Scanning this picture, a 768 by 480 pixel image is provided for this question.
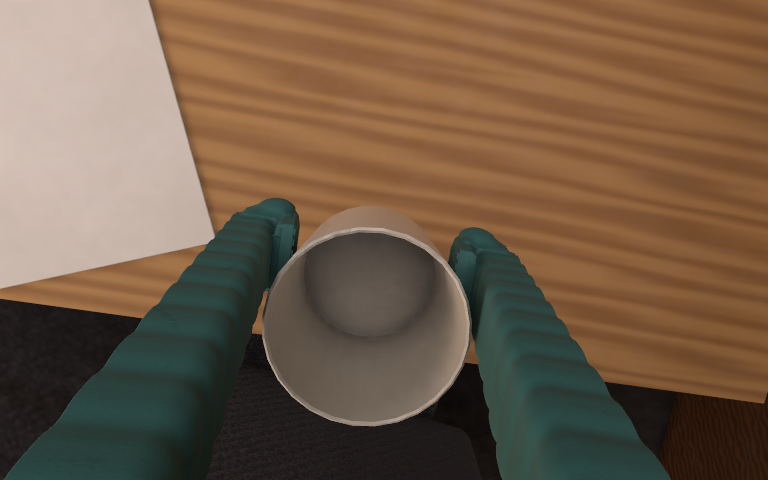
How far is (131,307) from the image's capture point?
1.937 feet

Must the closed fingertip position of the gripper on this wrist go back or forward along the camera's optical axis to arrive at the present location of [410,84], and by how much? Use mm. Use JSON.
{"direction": "forward", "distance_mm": 247}

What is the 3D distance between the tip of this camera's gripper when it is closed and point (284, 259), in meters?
0.053

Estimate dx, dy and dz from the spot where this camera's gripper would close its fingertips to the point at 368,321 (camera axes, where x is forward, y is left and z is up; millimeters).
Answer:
(15, 2, -35)

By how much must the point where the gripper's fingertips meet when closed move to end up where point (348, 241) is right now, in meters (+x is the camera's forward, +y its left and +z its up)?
(0.006, 0.013, 0.010)

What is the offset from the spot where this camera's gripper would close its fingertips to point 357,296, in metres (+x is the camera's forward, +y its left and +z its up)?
(0.012, 0.008, -0.021)

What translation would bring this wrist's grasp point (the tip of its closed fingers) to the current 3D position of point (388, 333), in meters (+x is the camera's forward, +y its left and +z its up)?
(0.016, -0.009, -0.042)

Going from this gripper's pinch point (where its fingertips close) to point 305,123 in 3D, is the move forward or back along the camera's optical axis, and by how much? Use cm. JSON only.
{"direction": "forward", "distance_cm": 25.3}

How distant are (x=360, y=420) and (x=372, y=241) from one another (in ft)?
0.339

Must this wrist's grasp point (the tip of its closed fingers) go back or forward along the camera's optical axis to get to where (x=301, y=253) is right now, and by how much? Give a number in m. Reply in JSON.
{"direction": "back", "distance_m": 0.082}

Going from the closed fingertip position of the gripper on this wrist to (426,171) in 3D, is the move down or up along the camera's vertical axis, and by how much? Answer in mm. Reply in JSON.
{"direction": "up", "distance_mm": 78}

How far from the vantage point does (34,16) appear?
1.741 ft

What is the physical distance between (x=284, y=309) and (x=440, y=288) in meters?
0.082

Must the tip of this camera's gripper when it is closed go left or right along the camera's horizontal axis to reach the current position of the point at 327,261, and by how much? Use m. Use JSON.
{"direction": "left", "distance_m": 0.025}

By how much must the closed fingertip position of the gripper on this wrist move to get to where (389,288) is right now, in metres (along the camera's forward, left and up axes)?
(0.011, -0.009, -0.016)

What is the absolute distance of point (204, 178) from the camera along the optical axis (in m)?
0.565

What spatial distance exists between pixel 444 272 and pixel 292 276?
72 mm

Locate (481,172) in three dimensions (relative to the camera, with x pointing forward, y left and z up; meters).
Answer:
(0.567, -0.097, 0.067)

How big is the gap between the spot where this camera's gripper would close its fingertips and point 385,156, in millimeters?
276

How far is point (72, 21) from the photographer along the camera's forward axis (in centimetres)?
53.2
